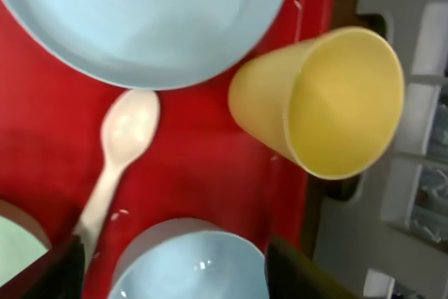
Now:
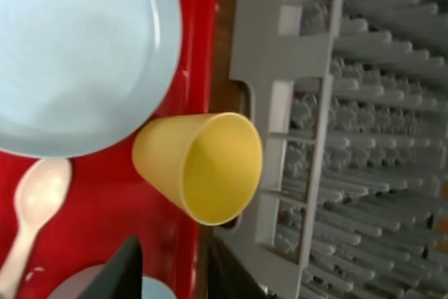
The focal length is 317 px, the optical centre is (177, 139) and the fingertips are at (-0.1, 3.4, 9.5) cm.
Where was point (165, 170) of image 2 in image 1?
[266, 109]
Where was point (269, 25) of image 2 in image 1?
out of view
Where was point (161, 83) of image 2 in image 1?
[267, 10]
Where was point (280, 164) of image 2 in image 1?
[427, 119]
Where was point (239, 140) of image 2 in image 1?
[368, 66]
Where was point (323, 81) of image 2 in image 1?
out of view
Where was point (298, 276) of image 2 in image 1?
out of view
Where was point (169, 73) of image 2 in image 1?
out of view
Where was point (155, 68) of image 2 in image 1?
out of view
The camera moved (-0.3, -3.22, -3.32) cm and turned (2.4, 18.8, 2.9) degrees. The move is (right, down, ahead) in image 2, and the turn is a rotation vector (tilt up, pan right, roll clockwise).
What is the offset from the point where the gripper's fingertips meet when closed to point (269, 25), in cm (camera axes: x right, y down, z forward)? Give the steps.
Match in image 1: out of view, so can't triangulate
Depth ≈ 27.6 cm
Right of the camera = (x - centre x) · depth / focal length = (269 - 177) · 27.6 / 317 = 8.0 cm
Down from the camera = (y - centre y) · depth / focal length = (25 - 139) · 27.6 / 317 = -9.9 cm
Offset = (right, down, depth) - fingertips = (8.0, -9.9, 27.6) - (-0.1, 3.4, 9.5) = (8.1, -13.3, 18.1) cm
Would closing now pinch that exact spot? no
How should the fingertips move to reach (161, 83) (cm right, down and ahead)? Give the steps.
Match in image 1: (267, 10)
Lens distortion: small
Corrected for the turn = (267, 10) rotated by (-2.4, -18.8, -2.9) degrees = (154, 28)
Disparity in y = 28 - 83 = -55 px
Pixels from centre = 28 - 139 = -111 px
Depth = (focal length · move down - pixels from centre · move ahead) / disparity = (317 · (-3.22) - (-111) · (-3.32)) / (-55) = (-1020.74 - 368.52) / (-55) = -1389.26 / (-55) = 25.3 cm
Right of the camera = (x - centre x) · depth / focal length = (161 - 177) · 25.3 / 317 = -1.3 cm
Down from the camera = (y - centre y) · depth / focal length = (83 - 139) · 25.3 / 317 = -4.5 cm
Offset = (right, down, depth) - fingertips = (-1.3, -4.5, 25.3) - (-0.1, 3.4, 9.5) = (-1.2, -7.9, 15.8) cm
Would closing now pinch that exact spot? no
